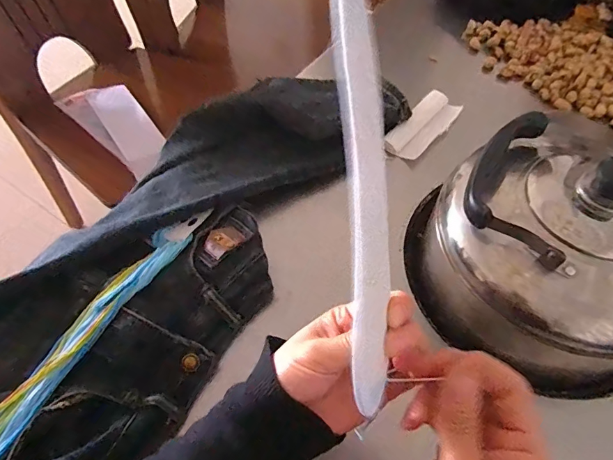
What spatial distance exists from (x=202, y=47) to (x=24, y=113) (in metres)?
0.513

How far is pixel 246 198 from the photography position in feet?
1.604

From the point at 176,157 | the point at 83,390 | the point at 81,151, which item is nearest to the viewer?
the point at 83,390

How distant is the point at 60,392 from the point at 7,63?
3.094 feet

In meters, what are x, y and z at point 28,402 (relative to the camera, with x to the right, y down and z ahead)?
(-0.239, 0.149, 0.357)

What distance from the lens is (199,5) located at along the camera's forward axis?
1.236m

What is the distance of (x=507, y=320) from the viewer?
1.279ft

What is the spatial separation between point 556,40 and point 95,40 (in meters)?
0.987

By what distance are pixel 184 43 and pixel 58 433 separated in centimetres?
113.2

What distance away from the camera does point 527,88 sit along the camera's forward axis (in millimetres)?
650

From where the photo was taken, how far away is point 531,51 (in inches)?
26.99

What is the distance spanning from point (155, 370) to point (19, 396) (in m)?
0.117

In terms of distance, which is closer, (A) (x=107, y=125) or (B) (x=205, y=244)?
(B) (x=205, y=244)

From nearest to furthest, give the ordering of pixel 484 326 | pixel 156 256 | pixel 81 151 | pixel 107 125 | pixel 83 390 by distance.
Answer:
pixel 83 390 → pixel 484 326 → pixel 156 256 → pixel 107 125 → pixel 81 151

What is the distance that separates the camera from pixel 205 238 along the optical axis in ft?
1.489

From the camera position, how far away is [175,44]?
1205 mm

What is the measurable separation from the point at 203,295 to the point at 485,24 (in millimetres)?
645

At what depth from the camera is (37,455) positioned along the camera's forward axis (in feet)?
1.083

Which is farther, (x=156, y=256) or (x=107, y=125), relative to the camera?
(x=107, y=125)

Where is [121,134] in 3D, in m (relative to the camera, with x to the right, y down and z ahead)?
(-0.410, -0.208, 0.966)

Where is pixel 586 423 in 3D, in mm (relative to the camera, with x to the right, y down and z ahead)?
(268, 186, 387)

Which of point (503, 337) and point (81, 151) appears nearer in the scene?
point (503, 337)

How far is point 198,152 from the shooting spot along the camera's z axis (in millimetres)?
545
